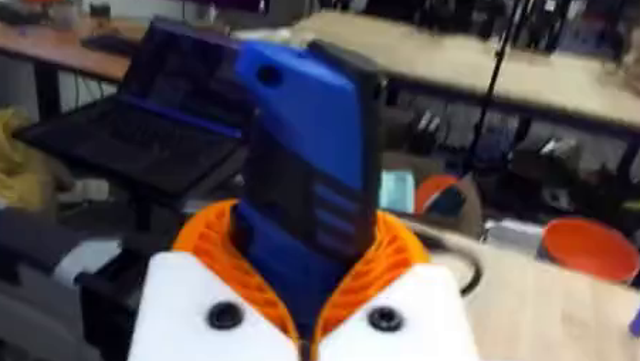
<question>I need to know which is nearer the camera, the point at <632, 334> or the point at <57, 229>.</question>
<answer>point at <57, 229></answer>
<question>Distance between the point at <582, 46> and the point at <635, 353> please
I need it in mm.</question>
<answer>3524</answer>
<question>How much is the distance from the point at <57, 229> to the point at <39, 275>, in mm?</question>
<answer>40</answer>
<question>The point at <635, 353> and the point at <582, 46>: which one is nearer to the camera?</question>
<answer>point at <635, 353></answer>
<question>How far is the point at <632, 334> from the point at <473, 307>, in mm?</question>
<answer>213</answer>
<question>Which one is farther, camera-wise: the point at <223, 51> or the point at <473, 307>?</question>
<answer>point at <223, 51></answer>
